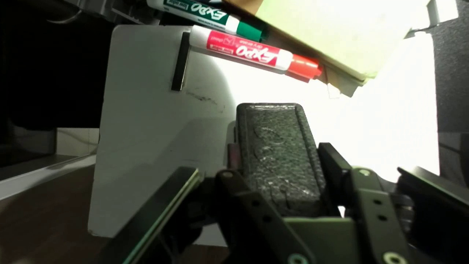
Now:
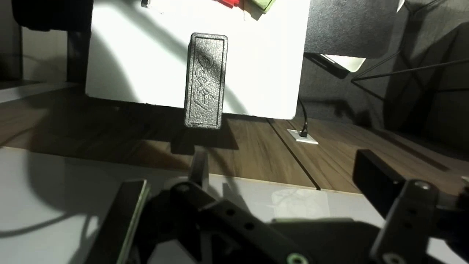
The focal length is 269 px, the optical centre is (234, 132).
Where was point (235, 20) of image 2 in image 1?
[316, 97]
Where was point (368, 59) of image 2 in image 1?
hidden
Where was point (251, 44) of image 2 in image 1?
[345, 134]
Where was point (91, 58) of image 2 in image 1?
[98, 169]
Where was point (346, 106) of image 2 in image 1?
hidden
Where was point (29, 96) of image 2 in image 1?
[55, 177]
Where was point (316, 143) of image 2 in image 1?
hidden
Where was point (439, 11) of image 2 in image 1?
out of view
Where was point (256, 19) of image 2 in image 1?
[349, 95]
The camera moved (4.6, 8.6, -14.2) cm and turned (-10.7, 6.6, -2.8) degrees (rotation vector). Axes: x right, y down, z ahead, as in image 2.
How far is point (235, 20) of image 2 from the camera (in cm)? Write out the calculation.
Match in image 1: (316, 97)
Lens distortion: small
Corrected for the turn = (316, 97) rotated by (10.7, -6.6, 2.8) degrees = (289, 49)
Shift in x = 289 - 235 = 54 px
Pixels from centre = 289 - 234 = 55 px
Depth = (focal length * move right - pixels from centre * move ahead) / shift = (269 * 4.6 - 55 * (-14.2)) / 54 = (1237.4 - (-781)) / 54 = 2018.4 / 54 = 37.4 cm
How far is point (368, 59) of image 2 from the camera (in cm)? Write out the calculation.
Match in image 1: hidden, so can't triangulate
Depth by eye: about 140.2 cm
